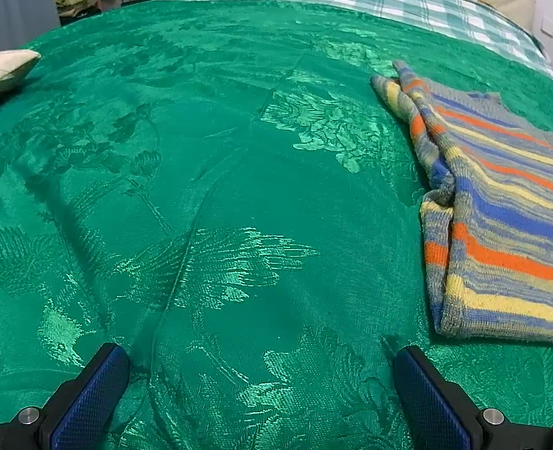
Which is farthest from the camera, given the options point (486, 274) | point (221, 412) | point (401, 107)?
point (401, 107)

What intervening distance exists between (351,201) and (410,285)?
48mm

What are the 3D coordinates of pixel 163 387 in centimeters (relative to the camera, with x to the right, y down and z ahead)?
(-3.5, 5.0, 8.5)

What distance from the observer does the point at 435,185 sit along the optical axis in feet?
0.504

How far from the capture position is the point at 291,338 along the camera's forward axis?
100mm

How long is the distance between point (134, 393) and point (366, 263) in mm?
97

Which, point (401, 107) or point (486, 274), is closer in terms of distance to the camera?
point (486, 274)

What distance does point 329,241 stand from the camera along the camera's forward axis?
0.128 m

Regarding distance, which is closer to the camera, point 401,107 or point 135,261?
point 135,261

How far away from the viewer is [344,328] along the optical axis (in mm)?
103

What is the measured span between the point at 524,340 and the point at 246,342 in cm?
11.9

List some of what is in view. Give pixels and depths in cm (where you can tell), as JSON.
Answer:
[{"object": "green bedspread", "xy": [214, 206], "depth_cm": 13.7}, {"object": "striped knit sweater", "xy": [535, 232]}]

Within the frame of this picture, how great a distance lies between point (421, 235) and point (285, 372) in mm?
90

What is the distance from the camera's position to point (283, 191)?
147mm

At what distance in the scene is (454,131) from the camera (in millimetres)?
193

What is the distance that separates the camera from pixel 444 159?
15.9 cm

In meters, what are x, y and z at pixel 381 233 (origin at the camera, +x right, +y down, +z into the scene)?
(0.046, 0.003, 0.135)

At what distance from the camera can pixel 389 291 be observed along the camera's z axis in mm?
116
